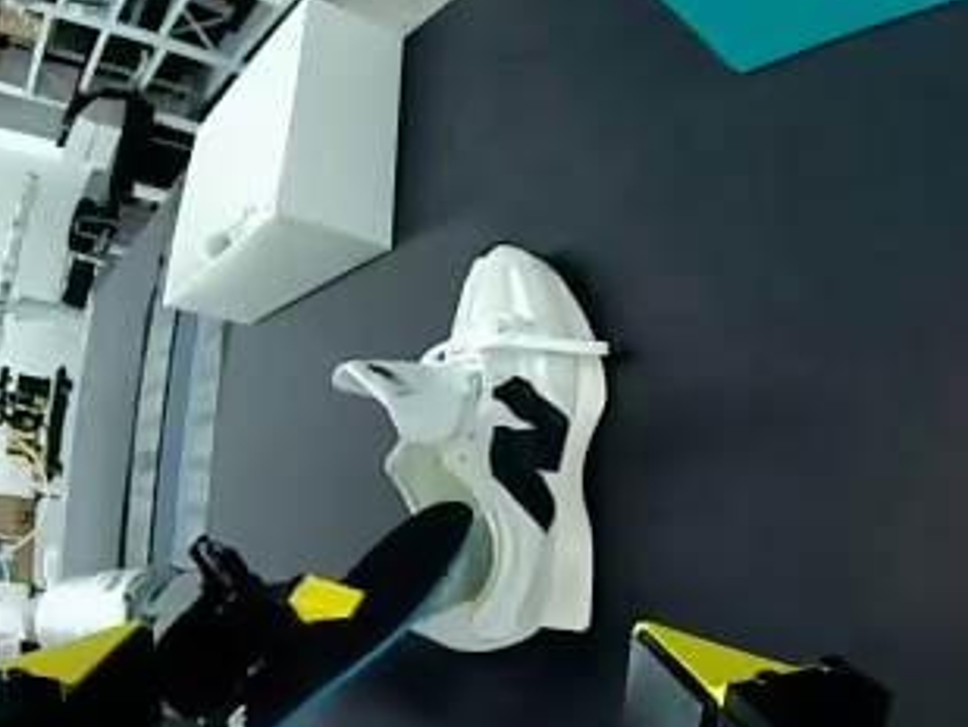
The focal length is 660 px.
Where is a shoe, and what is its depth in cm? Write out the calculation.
Pixel: (496, 415)
Opposite edges: (398, 485), (600, 418)
Apparent size = √((600 - 398)² + (485 - 418)²) = 213 px
Physical size ≈ 14.3 cm
Depth = focal length · physical size / apparent size = 660 · 14.3 / 213 = 44.3 cm
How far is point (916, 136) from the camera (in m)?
0.265
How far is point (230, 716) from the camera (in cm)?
35.1
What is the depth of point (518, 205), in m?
0.539
